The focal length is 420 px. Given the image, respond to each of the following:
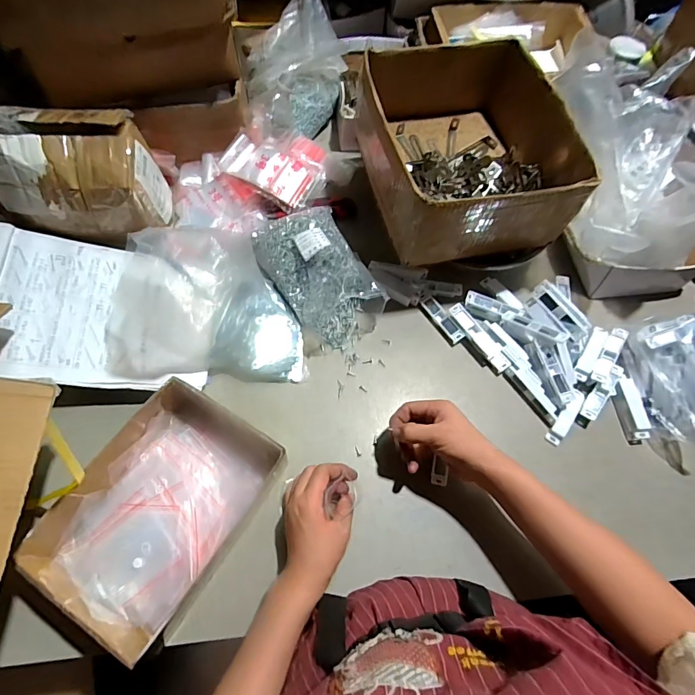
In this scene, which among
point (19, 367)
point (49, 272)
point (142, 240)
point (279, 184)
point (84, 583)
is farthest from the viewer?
point (279, 184)

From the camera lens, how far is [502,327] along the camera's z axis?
2.106 ft

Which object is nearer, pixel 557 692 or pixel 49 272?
pixel 557 692

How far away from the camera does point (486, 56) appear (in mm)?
669

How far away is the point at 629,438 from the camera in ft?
1.924

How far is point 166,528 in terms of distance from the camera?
465 mm

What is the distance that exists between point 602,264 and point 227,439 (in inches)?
23.77

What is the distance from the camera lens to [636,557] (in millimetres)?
395

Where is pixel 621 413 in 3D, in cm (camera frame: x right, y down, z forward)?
(38.0, 9.3, 59.5)

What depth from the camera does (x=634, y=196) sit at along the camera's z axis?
0.651 metres

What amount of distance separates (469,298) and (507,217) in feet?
0.433

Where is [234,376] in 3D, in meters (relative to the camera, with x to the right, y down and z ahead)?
(-0.159, 0.041, 0.575)

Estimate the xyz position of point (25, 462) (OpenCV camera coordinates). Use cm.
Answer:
(-30.7, 10.9, 37.7)

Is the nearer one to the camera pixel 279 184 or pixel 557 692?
pixel 557 692

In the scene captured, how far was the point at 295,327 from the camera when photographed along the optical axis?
595mm

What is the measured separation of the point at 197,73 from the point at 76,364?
471 millimetres

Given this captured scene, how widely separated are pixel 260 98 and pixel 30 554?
0.757m

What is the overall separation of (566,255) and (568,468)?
353 millimetres

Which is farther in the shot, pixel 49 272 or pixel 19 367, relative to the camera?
pixel 49 272

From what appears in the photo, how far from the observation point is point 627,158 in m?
0.672

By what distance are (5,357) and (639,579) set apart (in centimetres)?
72.5

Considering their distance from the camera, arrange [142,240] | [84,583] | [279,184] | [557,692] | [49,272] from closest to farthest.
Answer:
[557,692] < [84,583] < [49,272] < [142,240] < [279,184]

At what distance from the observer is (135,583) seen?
442 millimetres
